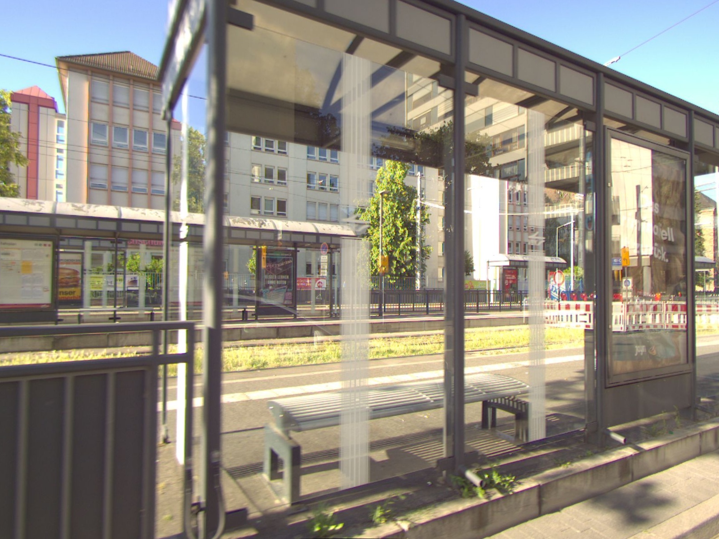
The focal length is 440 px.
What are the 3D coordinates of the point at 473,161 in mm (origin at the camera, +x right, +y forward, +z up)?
(1328, 5185, 1209)

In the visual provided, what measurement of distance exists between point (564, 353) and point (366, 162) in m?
5.90

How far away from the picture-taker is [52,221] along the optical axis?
10281 mm

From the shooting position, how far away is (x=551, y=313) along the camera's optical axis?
58.2 ft

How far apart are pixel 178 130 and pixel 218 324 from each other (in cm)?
933

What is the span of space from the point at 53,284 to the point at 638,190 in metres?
13.3

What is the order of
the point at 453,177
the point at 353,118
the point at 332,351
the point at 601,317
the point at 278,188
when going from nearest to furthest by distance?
1. the point at 353,118
2. the point at 453,177
3. the point at 601,317
4. the point at 332,351
5. the point at 278,188

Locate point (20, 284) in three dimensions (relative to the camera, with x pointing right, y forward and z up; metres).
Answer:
(-8.81, 11.33, -0.37)

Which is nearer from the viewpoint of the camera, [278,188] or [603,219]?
[603,219]

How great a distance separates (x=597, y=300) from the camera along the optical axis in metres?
3.26

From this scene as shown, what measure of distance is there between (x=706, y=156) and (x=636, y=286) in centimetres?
262

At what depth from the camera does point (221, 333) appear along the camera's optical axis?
11146mm

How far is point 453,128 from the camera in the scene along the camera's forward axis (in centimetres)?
251

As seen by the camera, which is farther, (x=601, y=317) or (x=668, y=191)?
(x=668, y=191)

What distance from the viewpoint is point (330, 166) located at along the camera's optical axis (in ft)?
7.05

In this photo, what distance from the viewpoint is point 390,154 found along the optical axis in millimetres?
4617

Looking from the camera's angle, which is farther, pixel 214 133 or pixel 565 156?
pixel 565 156

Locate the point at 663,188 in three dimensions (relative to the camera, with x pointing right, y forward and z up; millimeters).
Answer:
(2608, 3846, 664)

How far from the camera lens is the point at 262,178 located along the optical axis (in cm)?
4700

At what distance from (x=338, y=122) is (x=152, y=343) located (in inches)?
381

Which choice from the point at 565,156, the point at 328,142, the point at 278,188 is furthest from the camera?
the point at 278,188

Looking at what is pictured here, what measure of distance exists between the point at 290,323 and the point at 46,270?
6.60m

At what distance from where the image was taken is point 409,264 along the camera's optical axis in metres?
43.5
